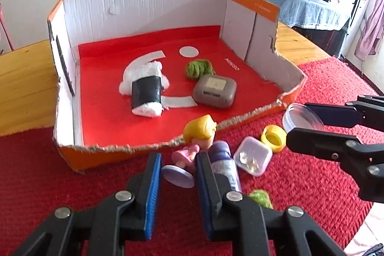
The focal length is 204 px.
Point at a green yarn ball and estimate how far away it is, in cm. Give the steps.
Location: (198, 68)
Endpoints: (185, 74), (211, 64)
Span in pixels = √((211 − 185)² + (74 − 64)²) = 28 px
Actual span ≈ 3.9 cm
Depth = focal length × actual span ÷ span in pixels = 204 × 3.9 ÷ 28 = 28.4 cm
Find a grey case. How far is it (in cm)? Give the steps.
Location: (214, 92)
Endpoints: (194, 86), (235, 95)
Span in pixels = √((235 − 194)² + (95 − 86)²) = 42 px
Actual span ≈ 4.8 cm
Depth = focal length × actual span ÷ span in pixels = 204 × 4.8 ÷ 42 = 23.3 cm
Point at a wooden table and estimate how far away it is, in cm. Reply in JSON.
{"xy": [5, 82], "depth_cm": 26.3}
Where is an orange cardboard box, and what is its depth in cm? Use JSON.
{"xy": [145, 9], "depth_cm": 29.2}
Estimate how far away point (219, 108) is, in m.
0.234
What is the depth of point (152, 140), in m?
0.195
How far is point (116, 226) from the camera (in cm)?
6.1
